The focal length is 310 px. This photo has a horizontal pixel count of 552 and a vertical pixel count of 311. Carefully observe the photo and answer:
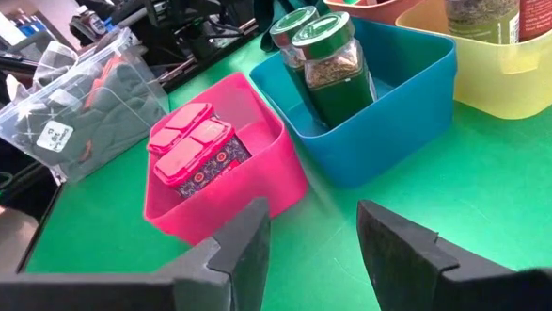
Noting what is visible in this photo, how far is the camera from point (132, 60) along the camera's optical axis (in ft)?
1.66

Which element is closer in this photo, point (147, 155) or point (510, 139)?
point (510, 139)

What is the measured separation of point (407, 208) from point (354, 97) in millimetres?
89

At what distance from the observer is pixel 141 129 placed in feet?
1.77

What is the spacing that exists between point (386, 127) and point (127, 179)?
37.2 cm

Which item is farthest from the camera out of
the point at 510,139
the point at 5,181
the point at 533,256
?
the point at 5,181

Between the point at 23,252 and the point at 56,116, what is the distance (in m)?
0.20

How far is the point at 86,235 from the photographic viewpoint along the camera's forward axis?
37.4 cm

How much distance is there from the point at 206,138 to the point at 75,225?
11.60 inches

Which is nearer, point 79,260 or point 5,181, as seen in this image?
point 79,260

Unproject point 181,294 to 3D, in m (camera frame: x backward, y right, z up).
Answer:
(-0.038, -0.012, -0.017)

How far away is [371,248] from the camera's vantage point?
0.09 metres

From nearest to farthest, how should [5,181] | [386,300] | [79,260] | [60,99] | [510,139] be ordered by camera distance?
[386,300]
[510,139]
[79,260]
[60,99]
[5,181]

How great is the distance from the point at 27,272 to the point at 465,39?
1.694 feet

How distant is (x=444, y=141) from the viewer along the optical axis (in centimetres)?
23.5

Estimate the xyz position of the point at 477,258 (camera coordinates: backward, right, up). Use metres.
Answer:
(-0.063, 0.043, -0.022)

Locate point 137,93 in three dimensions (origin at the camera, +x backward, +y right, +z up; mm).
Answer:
(-508, -228, 102)

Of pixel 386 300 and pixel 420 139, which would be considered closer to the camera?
pixel 386 300

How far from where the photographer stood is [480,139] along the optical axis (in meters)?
0.22

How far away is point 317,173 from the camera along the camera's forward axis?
274 mm

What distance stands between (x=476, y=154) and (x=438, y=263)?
0.621ft

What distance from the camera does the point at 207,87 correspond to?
0.59m

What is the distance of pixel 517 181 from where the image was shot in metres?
0.18
